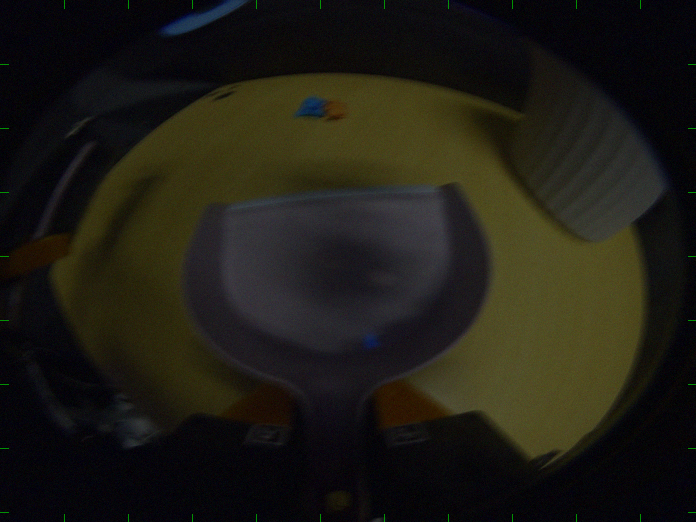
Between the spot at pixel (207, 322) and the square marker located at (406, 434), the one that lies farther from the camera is the spot at pixel (207, 322).
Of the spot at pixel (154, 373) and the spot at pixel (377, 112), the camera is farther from the spot at pixel (377, 112).
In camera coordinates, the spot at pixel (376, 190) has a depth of 18.2 centimetres.
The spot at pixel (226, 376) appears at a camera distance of 13.7 centimetres.
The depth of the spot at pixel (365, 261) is 17.0 centimetres.
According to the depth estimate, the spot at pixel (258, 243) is 17.4 centimetres from the camera.
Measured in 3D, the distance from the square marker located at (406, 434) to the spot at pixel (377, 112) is 36.8 centimetres.
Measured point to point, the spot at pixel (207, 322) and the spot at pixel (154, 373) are 11.9 centimetres apart.
